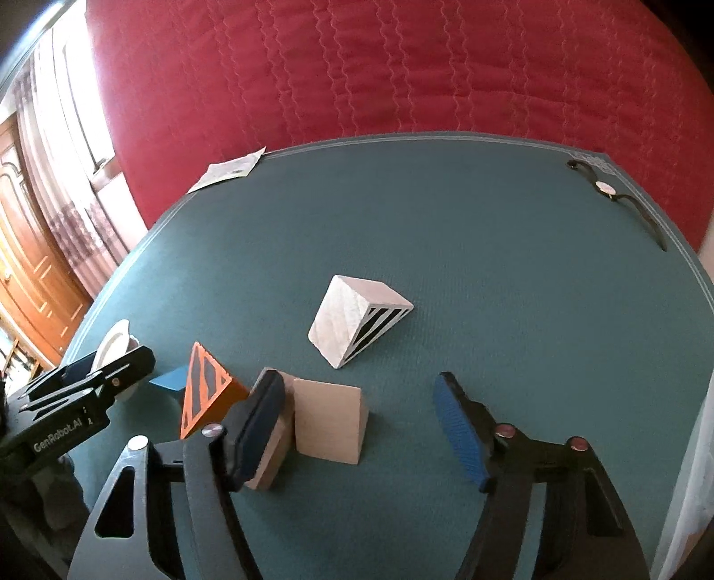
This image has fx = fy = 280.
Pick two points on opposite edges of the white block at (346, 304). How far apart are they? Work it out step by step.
Real span ≈ 3.7 cm
Edge pixels: (329, 285), (376, 339)
Apparent span = √((376 - 329)² + (339 - 285)²) = 72 px
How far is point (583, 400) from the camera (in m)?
0.097
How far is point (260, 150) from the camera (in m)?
0.429
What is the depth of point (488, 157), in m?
0.278
